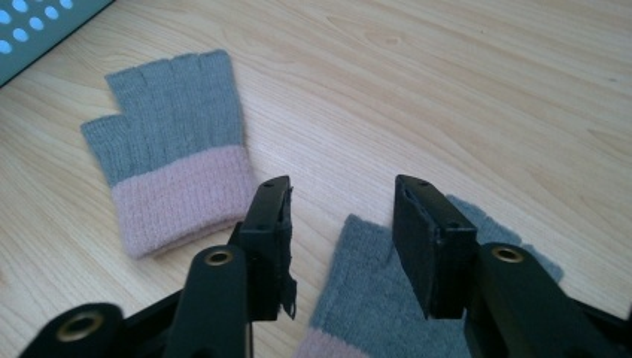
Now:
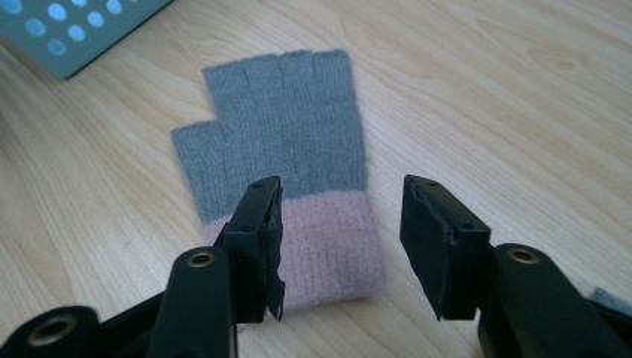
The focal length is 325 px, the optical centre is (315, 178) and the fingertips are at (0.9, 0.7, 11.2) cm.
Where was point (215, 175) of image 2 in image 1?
[120, 152]
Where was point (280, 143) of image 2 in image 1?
[173, 122]
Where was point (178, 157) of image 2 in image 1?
[87, 144]
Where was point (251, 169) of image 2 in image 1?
[150, 144]
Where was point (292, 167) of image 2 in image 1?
[182, 136]
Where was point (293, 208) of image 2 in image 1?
[183, 164]
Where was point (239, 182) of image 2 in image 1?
[141, 155]
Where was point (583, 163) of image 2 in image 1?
[405, 105]
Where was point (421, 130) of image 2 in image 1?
[287, 99]
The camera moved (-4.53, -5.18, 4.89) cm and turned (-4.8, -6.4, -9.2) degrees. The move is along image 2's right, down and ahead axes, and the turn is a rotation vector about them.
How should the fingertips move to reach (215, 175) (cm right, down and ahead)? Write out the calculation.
Same point in image 1: (120, 152)
Lens distortion: small
With the camera's turn undone = (120, 152) rotated by (4.8, 6.4, 9.2) degrees = (172, 100)
Shift in y = 100 - 175 = -75 px
Pixels from centre = 100 - 178 = -78 px
Depth = (focal length * move down - pixels from centre * move ahead) / shift = (325 * (-5.18) - (-78) * 4.89) / (-75) = (-1683.5 - (-381.42)) / (-75) = -1302.08 / (-75) = 17.4 cm
Right of the camera = (x - centre x) * depth / focal length = (215 - 315) * 17.4 / 325 = -5.4 cm
Down from the camera = (y - centre y) * depth / focal length = (175 - 178) * 17.4 / 325 = -0.2 cm
From the fingertips = (right, down, depth) - fingertips = (-5.4, -0.2, 17.4) - (0.9, 0.7, 11.2) = (-6.3, -0.9, 6.2) cm
Between the fingers? no
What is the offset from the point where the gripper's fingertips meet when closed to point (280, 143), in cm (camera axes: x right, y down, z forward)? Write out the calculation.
Same point in image 1: (173, 122)
Lens distortion: small
With the camera's turn undone = (173, 122) rotated by (4.8, 6.4, 9.2) degrees = (224, 78)
Shift in y = 78 - 143 = -65 px
Pixels from centre = 78 - 178 = -100 px
Depth = (focal length * move down - pixels from centre * move ahead) / shift = (325 * (-5.18) - (-100) * 4.89) / (-65) = (-1683.5 - (-489)) / (-65) = -1194.5 / (-65) = 18.4 cm
Right of the camera = (x - centre x) * depth / focal length = (280 - 315) * 18.4 / 325 = -2.0 cm
Down from the camera = (y - centre y) * depth / focal length = (143 - 178) * 18.4 / 325 = -2.0 cm
From the fingertips = (right, down, depth) - fingertips = (-2.0, -2.0, 18.4) - (0.9, 0.7, 11.2) = (-2.9, -2.7, 7.2) cm
Between the fingers? no
